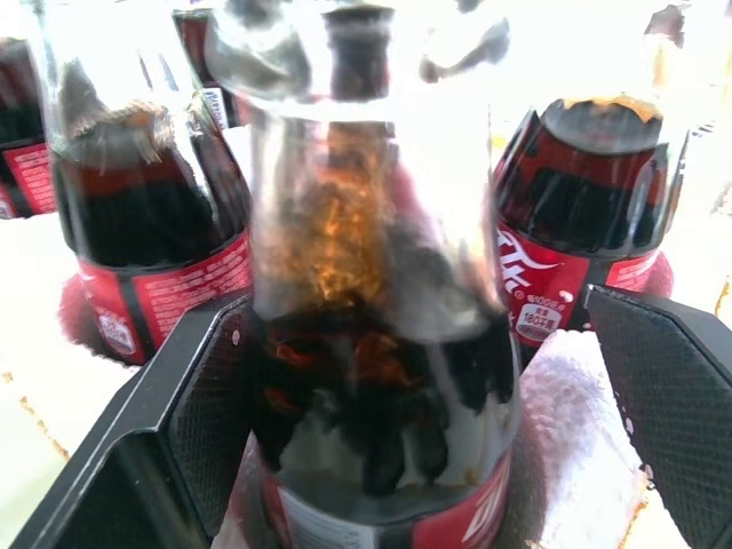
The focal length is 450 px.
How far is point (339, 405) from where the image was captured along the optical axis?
68 mm

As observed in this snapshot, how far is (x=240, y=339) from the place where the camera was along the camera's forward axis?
0.255 ft

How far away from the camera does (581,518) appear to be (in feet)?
0.274

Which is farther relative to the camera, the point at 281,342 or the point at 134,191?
the point at 134,191

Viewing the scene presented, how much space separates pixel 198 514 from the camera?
0.065 metres

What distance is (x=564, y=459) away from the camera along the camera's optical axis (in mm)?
89

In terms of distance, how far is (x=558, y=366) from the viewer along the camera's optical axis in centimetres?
10.7

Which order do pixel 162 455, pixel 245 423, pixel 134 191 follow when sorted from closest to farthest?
pixel 162 455
pixel 245 423
pixel 134 191

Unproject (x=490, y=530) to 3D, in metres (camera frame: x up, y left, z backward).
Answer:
(-0.047, -0.024, -0.083)

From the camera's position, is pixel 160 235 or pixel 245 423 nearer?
pixel 245 423

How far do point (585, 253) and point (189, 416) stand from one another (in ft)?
0.350

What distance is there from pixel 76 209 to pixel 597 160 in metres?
0.132

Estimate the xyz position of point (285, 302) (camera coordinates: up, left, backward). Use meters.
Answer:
(-0.004, 0.012, -0.069)

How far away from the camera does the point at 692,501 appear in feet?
0.213

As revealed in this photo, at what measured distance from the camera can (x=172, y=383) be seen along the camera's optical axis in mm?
62

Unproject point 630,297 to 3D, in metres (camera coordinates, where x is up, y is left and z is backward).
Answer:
(-0.005, -0.050, -0.083)

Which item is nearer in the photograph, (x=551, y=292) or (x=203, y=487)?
(x=203, y=487)

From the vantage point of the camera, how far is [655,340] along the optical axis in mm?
74

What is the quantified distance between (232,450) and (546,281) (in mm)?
97

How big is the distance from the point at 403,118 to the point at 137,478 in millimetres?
57

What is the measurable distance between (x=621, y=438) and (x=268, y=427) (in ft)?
0.232

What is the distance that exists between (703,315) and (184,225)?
0.110m

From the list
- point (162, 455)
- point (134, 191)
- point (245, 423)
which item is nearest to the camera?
point (162, 455)
